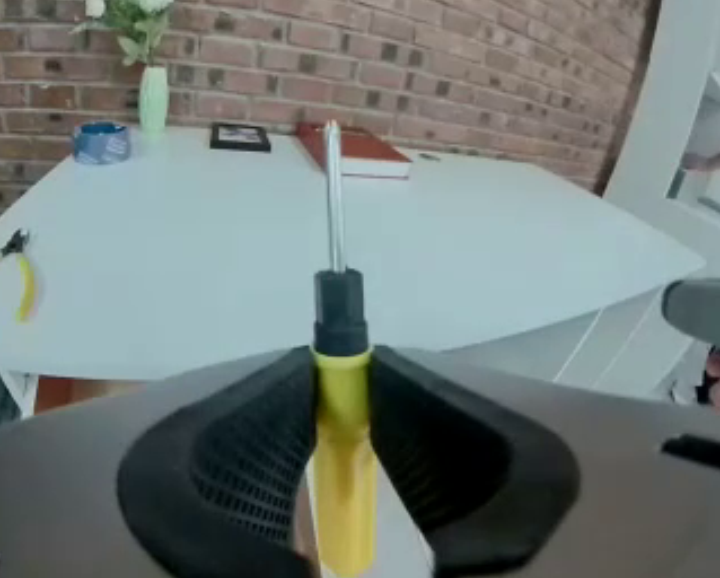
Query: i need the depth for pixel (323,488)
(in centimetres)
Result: 13.4 centimetres
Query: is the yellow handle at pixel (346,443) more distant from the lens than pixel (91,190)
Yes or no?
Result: no
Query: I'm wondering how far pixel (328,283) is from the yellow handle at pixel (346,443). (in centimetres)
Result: 6.0 centimetres
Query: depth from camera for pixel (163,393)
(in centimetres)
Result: 8.2 centimetres
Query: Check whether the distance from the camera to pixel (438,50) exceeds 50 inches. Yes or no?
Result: no
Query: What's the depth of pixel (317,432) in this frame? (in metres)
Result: 0.125 metres
